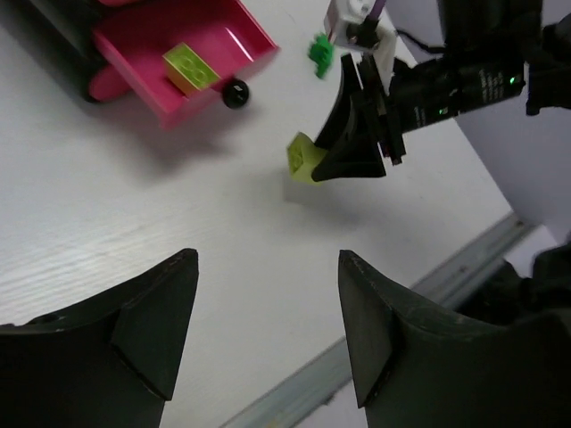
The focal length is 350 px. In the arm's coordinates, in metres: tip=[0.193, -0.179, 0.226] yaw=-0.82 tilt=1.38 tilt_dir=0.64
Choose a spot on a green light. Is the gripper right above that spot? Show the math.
Green light: at (511, 80)
Going straight down, the gripper lands at: (163, 329)
Gap right in the image: about 0.209 m
Gap up in the image: about 0.182 m
Image right, in the arm's axes = (cos(yaw), sin(yaw)) = (cos(-0.82), sin(-0.82)) = (0.682, -0.731)
Image up, in the arm's axes = (-sin(yaw), cos(yaw)) = (0.731, 0.682)
Move = gap right * image right + gap up * image up = 0.209 * (0.682, -0.731) + 0.182 * (0.731, 0.682) = (0.276, -0.029) m
Goal = tip + move = (0.193, -0.179) + (0.276, -0.029) = (0.469, -0.208) m
Length of the move = sqrt(0.276^2 + (-0.029)^2) = 0.278 m
Lined up (within 0.02 m)? 0.278 >= 0.02, so no
